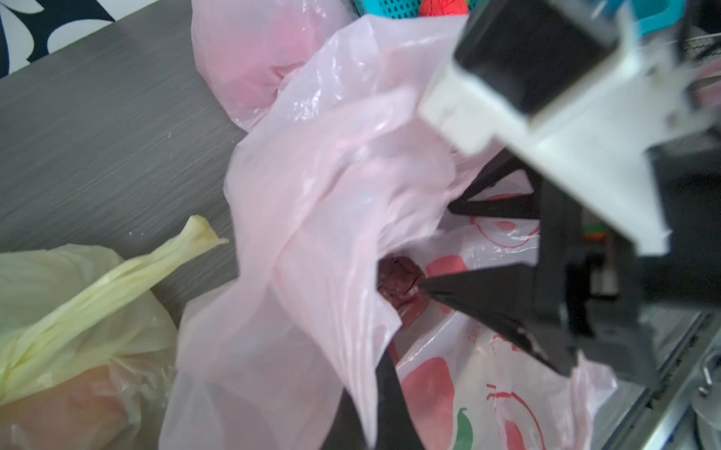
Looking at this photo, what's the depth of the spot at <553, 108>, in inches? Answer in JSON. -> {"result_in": 2.7}
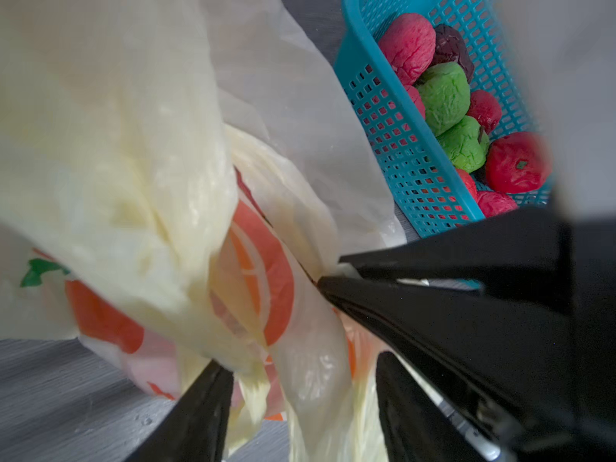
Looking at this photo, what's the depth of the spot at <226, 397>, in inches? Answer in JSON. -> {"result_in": 3.5}
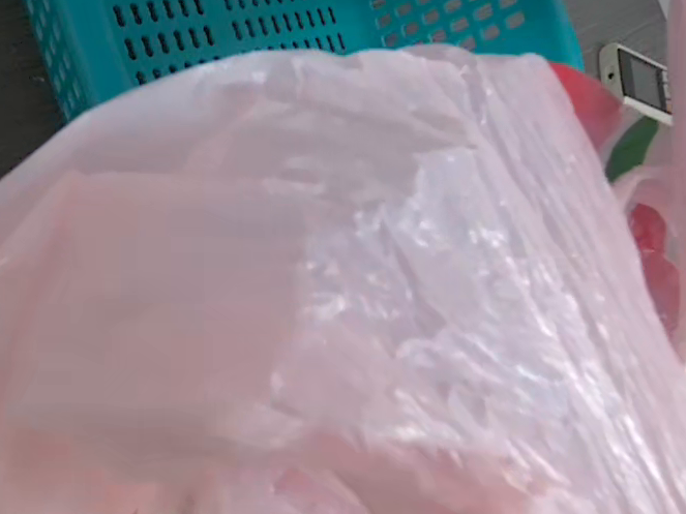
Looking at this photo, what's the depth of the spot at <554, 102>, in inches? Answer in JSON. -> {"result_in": 5.5}
